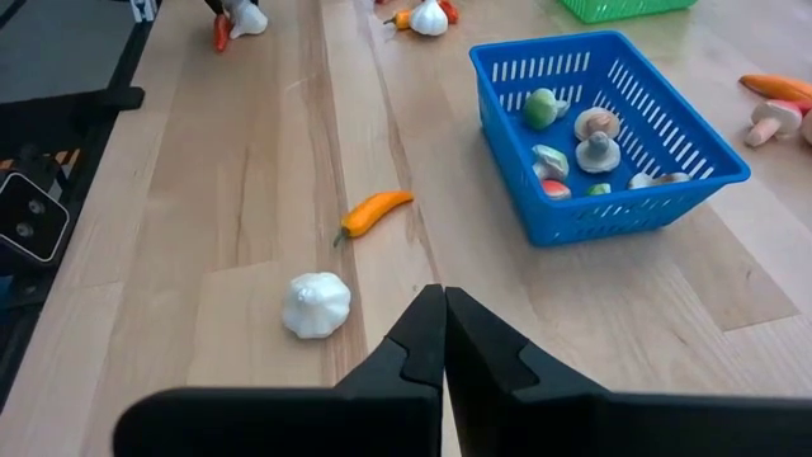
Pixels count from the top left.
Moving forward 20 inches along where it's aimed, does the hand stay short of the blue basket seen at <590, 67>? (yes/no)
no
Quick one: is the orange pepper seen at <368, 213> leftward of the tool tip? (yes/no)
yes
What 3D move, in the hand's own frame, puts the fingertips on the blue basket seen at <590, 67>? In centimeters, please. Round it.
right by 13; up by 6; forward by 24
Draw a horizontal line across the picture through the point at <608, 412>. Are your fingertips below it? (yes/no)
no
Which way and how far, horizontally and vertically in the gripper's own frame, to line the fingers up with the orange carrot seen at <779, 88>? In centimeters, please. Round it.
right by 29; up by 5
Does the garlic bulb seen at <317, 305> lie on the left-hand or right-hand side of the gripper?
left
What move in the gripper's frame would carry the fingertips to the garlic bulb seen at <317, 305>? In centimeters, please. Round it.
left by 6; down by 5; forward by 9
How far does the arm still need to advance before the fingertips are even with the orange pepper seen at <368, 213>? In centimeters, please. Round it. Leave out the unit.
15
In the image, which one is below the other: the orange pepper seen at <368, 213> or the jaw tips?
the jaw tips
